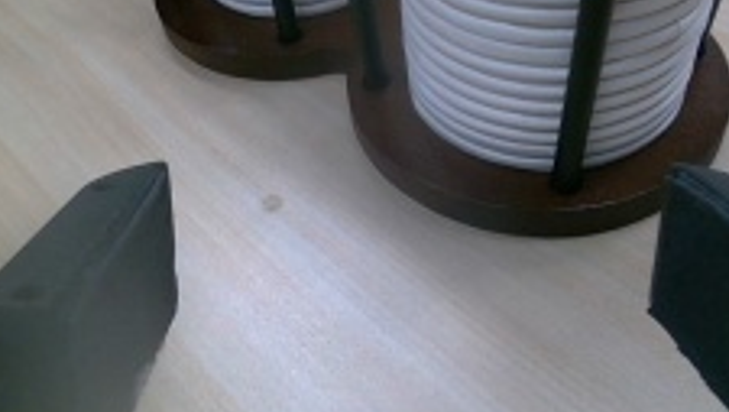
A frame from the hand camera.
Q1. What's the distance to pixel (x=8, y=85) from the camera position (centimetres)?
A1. 25 cm.

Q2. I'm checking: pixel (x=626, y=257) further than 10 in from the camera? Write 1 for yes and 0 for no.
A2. 0

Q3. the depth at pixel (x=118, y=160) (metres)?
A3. 0.22 m.

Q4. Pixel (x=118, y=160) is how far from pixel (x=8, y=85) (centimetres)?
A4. 7 cm.

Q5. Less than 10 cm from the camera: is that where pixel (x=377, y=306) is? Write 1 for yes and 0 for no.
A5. 0

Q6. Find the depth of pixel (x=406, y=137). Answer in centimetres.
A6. 19 cm.

